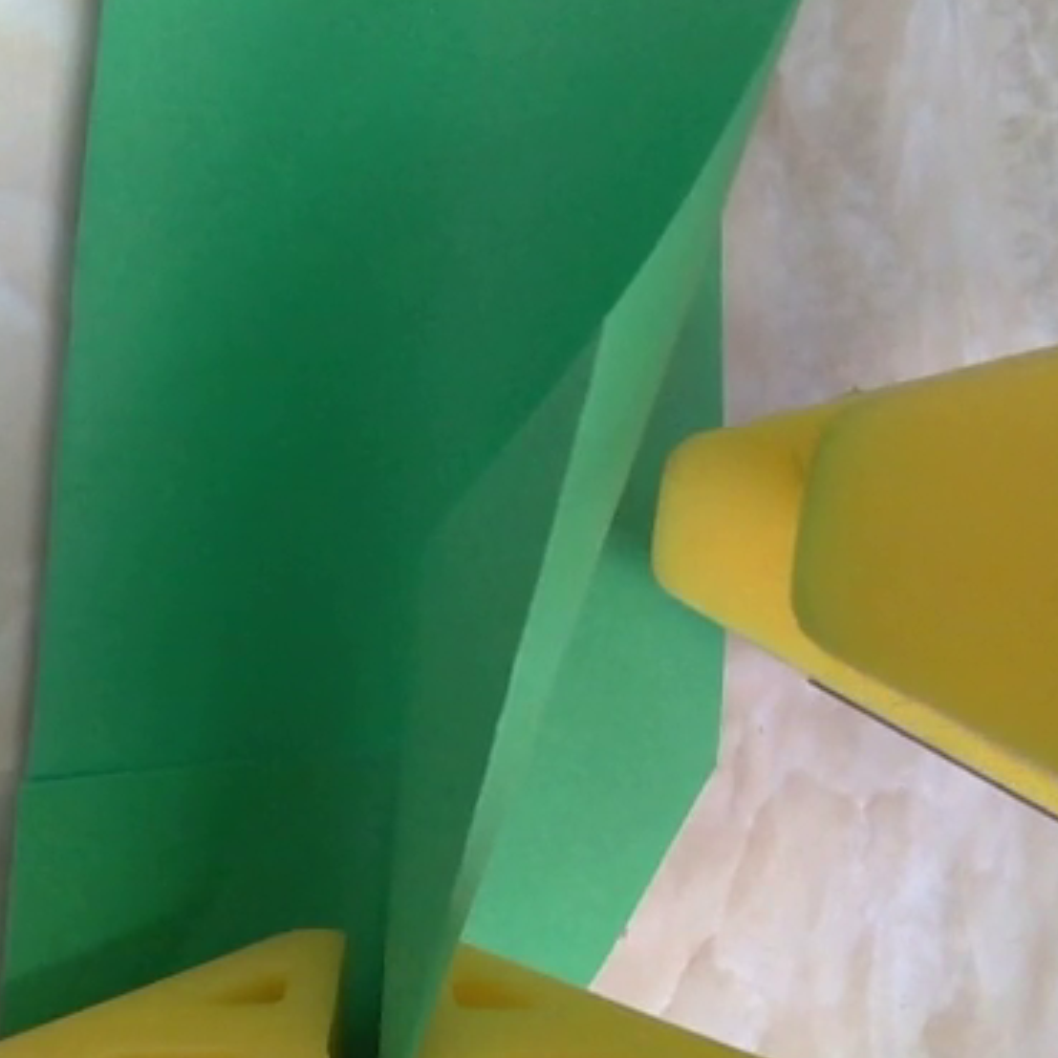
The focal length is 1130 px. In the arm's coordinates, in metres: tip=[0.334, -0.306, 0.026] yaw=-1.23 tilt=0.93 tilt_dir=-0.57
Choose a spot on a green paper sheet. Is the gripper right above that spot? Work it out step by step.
Green paper sheet: pixel (420, 121)
Going straight down, the gripper lands at: (299, 964)
Gap right in the image ≈ 0.014 m
Gap up in the image ≈ 0.081 m
Image right, in the arm's axes = (cos(yaw), sin(yaw)) = (cos(-1.23), sin(-1.23)) = (0.334, -0.942)
Image up, in the arm's axes = (-sin(yaw), cos(yaw)) = (0.942, 0.334)
Move = gap right * image right + gap up * image up = 0.014 * (0.334, -0.942) + 0.081 * (0.942, 0.334) = (0.081, 0.014) m
Target = tip + move = (0.334, -0.306) + (0.081, 0.014) = (0.415, -0.292) m
Distance to move = sqrt(0.081^2 + 0.014^2) = 0.082 m
Lined up (within 0.02 m)? 0.082 >= 0.02, so no
